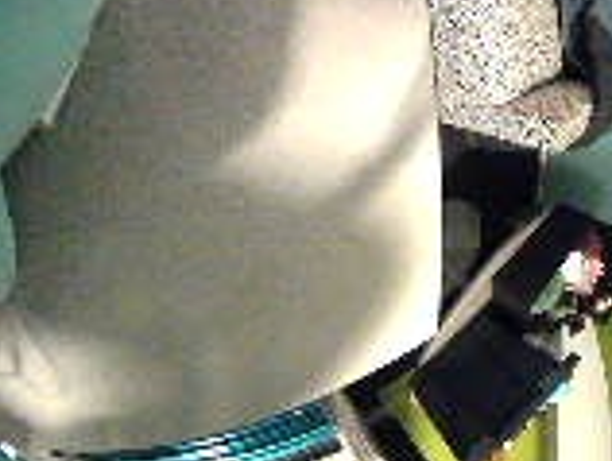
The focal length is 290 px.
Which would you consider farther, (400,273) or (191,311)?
(400,273)

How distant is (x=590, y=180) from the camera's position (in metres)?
1.104

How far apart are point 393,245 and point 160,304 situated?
8.8 centimetres

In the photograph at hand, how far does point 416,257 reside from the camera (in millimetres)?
125

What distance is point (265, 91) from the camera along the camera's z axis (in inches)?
2.84

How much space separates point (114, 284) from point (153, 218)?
0.093ft

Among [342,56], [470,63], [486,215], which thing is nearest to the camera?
[342,56]

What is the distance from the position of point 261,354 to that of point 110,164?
9.1 centimetres

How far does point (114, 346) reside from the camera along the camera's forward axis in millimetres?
98

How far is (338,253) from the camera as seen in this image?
108mm

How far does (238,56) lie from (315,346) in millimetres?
117

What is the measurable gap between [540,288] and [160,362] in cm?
80.7

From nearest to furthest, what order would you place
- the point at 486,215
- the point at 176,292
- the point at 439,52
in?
the point at 176,292
the point at 439,52
the point at 486,215

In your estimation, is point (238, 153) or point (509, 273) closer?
point (238, 153)

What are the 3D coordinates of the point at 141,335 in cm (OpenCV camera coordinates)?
(-5.9, 4.0, 9.9)

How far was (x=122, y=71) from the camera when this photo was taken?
0.059m

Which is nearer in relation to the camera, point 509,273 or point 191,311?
point 191,311

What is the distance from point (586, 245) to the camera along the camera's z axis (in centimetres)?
61.1

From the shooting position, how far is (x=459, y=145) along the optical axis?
42.32 inches

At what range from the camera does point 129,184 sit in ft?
0.241

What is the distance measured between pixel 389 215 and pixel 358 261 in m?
0.022

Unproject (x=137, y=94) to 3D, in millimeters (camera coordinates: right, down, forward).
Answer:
(-44, -31, 63)

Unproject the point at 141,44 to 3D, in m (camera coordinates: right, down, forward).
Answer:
(-0.042, -0.042, 0.057)
